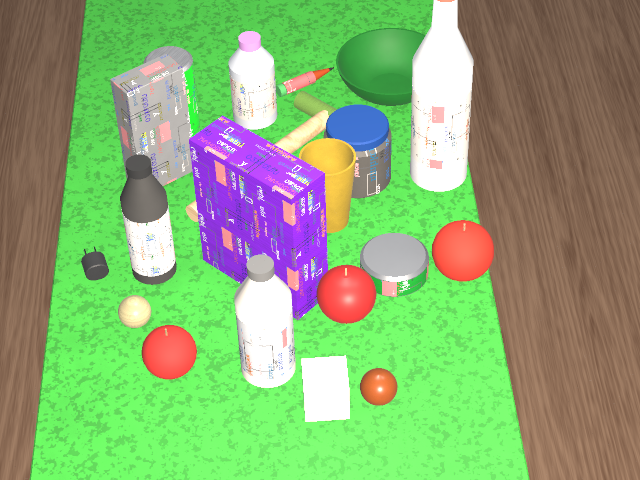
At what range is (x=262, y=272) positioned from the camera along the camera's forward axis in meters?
1.527

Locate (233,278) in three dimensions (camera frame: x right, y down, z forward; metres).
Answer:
(-0.108, 0.048, 1.758)

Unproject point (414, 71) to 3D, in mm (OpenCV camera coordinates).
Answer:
(118, -210, 1760)

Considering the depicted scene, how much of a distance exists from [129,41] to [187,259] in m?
0.482

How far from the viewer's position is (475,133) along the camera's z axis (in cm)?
321.2

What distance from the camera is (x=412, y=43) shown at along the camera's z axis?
204.4 cm

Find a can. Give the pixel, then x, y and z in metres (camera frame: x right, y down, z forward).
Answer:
(395, 263), at (0.092, 0.029, 1.723)

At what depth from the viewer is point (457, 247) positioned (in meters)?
1.699

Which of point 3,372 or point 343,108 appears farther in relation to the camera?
point 3,372

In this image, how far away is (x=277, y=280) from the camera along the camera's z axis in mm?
1554

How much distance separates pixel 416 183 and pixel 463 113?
135 millimetres

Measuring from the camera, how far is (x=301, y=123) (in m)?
1.975

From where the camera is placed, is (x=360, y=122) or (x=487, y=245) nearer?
(x=487, y=245)

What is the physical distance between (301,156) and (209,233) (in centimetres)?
15.1

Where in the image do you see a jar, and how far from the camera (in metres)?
(366, 145), 1.796 metres

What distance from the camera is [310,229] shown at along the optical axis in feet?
5.349

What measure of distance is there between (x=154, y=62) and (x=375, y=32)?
38.8 cm

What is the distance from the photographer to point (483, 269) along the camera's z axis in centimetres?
171.5

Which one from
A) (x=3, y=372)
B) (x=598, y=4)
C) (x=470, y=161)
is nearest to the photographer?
(x=3, y=372)
